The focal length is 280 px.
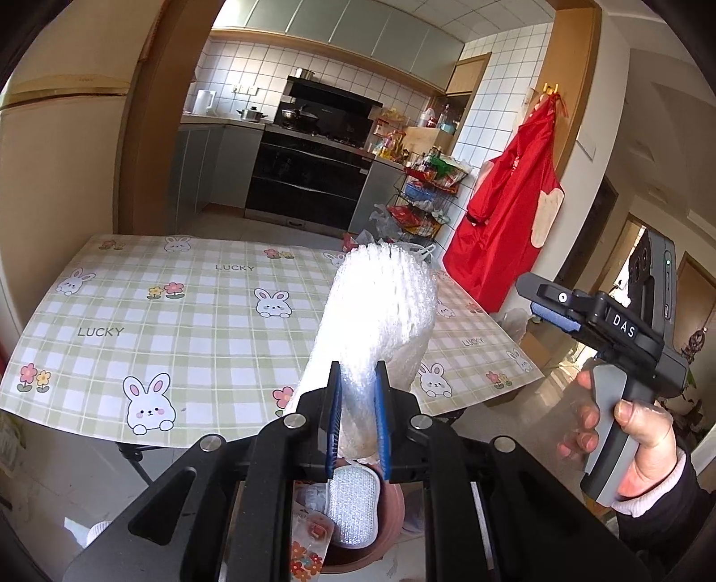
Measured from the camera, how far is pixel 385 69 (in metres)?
1.84

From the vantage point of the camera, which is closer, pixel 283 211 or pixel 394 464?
pixel 394 464

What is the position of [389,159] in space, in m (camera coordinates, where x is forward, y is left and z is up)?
(2.109, -0.279, 1.168)

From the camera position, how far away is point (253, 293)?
0.54 meters

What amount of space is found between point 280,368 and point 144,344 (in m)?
0.23

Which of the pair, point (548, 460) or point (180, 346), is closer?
point (180, 346)

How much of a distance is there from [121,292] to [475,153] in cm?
195.5

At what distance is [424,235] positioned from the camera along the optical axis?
183.8 cm

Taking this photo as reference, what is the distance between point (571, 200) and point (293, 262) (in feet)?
4.07

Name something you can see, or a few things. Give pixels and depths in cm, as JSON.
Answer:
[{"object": "white foam wrap", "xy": [380, 322], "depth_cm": 11.5}]

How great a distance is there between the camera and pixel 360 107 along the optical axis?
2.14 m

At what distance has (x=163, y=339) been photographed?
35.3 centimetres

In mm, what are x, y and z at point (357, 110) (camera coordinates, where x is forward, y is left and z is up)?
(2152, -16, 1747)

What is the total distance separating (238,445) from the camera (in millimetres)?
70

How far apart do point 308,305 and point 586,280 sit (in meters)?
4.25

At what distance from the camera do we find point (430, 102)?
7.202 ft

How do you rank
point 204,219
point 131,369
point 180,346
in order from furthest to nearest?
1. point 204,219
2. point 180,346
3. point 131,369

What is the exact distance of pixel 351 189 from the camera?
7.135ft
